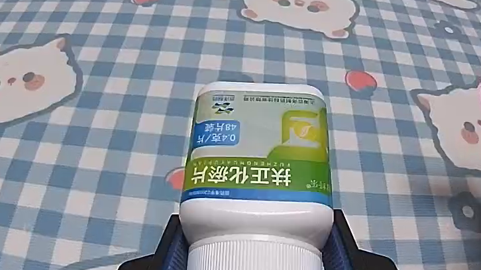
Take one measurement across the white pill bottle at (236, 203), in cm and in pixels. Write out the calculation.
True size: about 3.8 cm
Opposite edges: (180, 201), (331, 207)
Apparent size = sqrt((331 - 180)^2 + (207 - 201)^2) = 151 px
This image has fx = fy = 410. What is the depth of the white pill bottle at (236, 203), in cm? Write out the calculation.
Depth = focal length * true size / apparent size = 410 * 3.8 / 151 = 10.3 cm
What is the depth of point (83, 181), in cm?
21.1
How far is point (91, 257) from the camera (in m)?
0.18
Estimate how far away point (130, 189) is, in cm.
21.2
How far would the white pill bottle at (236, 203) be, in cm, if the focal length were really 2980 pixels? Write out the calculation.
Depth = focal length * true size / apparent size = 2980 * 3.8 / 151 = 75.0 cm
